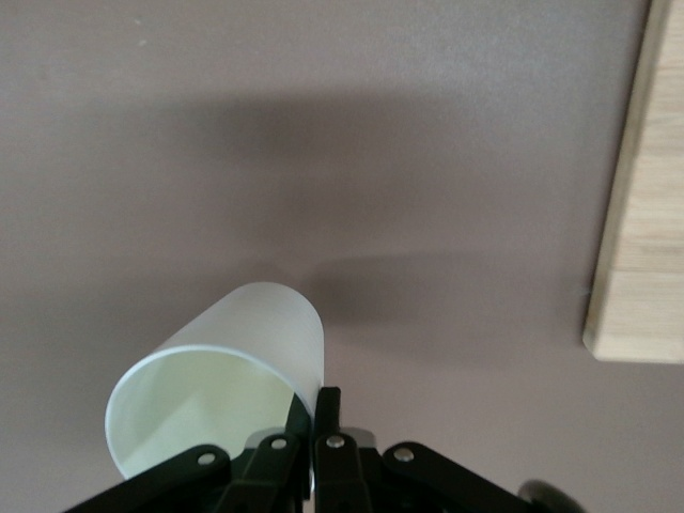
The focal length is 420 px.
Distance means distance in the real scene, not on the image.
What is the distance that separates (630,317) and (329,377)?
0.176 m

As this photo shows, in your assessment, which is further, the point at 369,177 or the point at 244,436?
the point at 369,177

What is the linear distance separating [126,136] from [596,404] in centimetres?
32.0

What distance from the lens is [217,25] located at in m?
0.201

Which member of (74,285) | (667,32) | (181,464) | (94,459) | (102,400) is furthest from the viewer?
(94,459)

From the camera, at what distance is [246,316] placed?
164mm

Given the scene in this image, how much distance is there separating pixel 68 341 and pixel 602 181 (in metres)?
0.342

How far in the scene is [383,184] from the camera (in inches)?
8.67

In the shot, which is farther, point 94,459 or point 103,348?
point 94,459

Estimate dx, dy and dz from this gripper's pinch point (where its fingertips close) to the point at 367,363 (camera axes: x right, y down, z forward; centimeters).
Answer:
(2.5, 0.7, 9.8)

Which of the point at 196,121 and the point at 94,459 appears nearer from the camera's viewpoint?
the point at 196,121

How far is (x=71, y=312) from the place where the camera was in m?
0.273

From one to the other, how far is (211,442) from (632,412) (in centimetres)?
24.9

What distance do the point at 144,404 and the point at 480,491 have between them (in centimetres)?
12.8

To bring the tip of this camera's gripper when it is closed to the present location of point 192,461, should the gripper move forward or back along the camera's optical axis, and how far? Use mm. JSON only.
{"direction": "back", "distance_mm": 57}

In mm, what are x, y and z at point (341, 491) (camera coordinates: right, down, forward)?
(-1, 51, 90)

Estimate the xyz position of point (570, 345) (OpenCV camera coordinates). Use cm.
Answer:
(13.3, 5.2, 24.2)

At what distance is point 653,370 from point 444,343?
0.124 metres

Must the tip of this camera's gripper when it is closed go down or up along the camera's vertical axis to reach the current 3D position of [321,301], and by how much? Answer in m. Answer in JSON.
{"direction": "up", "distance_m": 0.033}

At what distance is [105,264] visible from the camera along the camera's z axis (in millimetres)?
257

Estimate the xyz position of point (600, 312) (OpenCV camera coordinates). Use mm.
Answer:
(138, 29, 222)

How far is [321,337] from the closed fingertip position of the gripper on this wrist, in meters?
0.047

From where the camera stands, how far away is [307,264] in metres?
0.242

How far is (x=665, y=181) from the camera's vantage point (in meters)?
0.194

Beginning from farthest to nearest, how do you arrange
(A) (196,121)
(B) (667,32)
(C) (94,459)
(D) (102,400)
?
(C) (94,459) → (D) (102,400) → (A) (196,121) → (B) (667,32)

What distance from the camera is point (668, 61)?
178mm

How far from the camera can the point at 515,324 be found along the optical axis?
24.1cm
